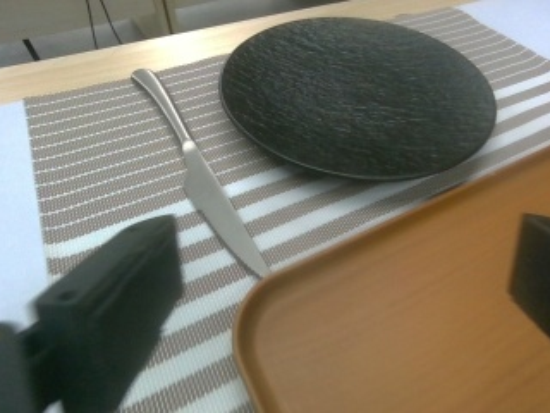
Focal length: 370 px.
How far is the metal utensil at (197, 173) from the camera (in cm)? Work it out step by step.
True size ≈ 1.9 cm
Opposite edges: (184, 182), (209, 167)
Size in the image = √((209 − 184)² + (182 − 167)²) = 29 px
Depth = focal length × true size ÷ size in the image = 370 × 1.9 ÷ 29 = 24.2 cm
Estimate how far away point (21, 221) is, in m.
0.215
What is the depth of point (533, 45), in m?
0.393
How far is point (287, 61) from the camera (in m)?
0.315
